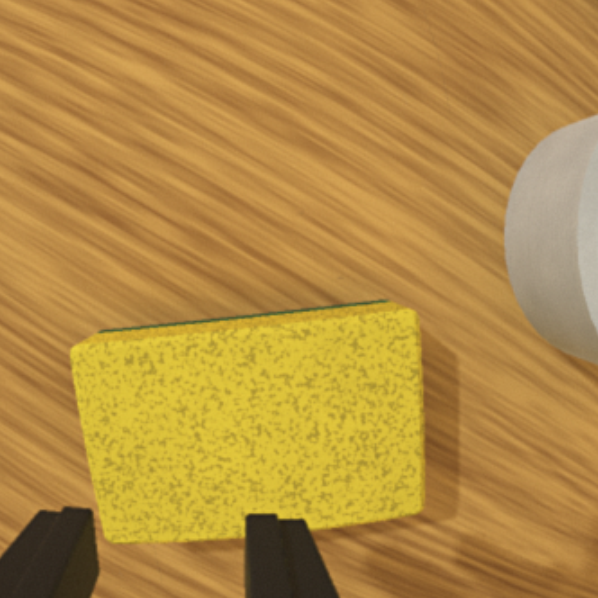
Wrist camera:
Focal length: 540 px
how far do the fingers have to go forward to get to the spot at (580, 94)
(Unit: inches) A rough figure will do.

4 in

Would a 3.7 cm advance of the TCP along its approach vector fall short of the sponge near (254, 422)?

yes

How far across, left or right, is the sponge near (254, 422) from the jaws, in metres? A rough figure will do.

right by 0.02 m

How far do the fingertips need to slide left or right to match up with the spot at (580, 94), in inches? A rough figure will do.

right by 6 in

